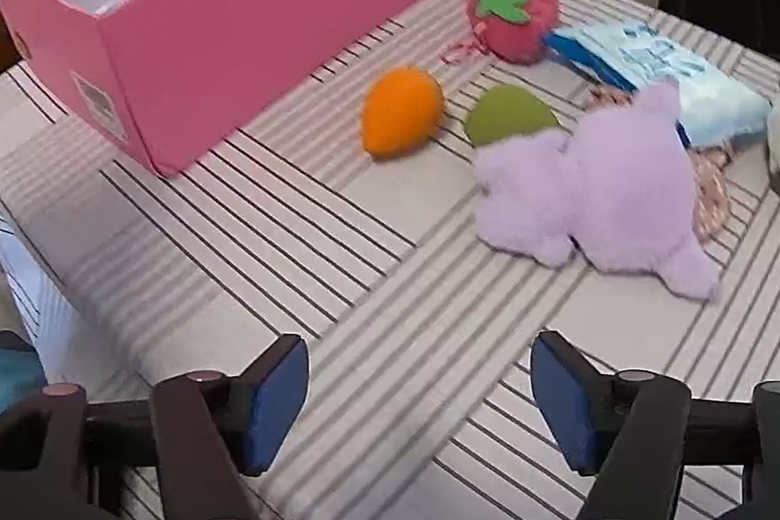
(1) Please compute the straight-line distance between the strawberry toy at (512,19) and the green toy at (507,114). (in inches)
Solution: 3.4
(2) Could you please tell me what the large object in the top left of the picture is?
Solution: A pink box
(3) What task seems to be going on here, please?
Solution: Picking up small items from a table
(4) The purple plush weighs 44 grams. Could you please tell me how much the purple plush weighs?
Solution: 44 grams
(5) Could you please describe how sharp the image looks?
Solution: The image is a little soft, but the main objects are still clear.
(6) Need depth of the purple plush at (590,191) from the camera. (in inches)
Solution: 10.7
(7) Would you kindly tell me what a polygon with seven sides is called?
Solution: A heptagon
(8) Please report the distance between the lens and the green toy at (507,114). (in inches)
Solution: 11.9
